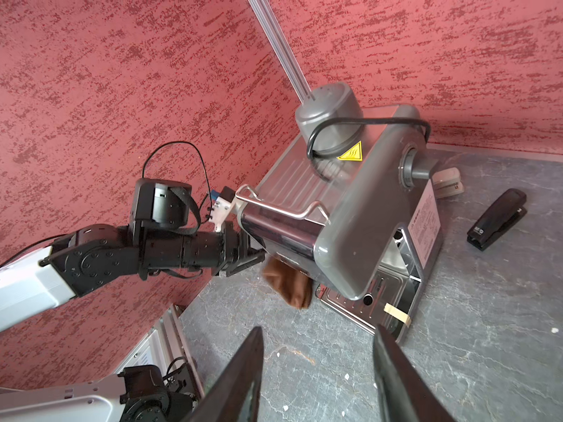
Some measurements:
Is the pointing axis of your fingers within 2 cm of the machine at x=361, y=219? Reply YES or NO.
NO

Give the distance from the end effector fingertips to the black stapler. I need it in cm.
41.0

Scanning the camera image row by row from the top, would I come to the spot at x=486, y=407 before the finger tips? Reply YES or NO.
NO

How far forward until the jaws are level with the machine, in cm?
13.7

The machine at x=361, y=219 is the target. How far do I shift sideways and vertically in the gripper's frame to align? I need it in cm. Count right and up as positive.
(4.4, -2.4)

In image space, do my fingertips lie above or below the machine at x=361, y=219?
below

